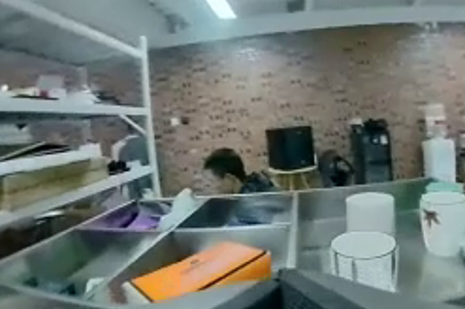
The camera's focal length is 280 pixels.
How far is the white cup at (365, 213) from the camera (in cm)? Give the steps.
Actual span ~ 7.9 cm
Opposite edges: (347, 213), (394, 213)
Span in pixels = 394 - 347 = 47 px
Distance = focal length * actual span / span in pixels = 280 * 7.9 / 47 = 47.1 cm
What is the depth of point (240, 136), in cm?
357.6
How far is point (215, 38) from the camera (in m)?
3.587
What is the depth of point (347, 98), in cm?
355.0
